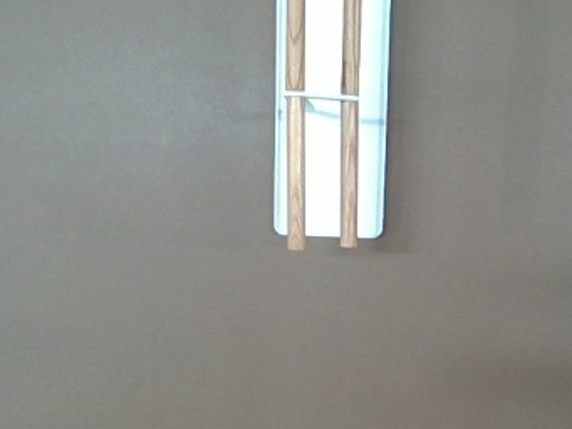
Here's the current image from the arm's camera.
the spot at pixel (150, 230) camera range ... 67.2cm.
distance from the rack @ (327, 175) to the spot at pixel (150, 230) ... 19.1cm.
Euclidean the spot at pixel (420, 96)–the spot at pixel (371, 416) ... 32.1cm.
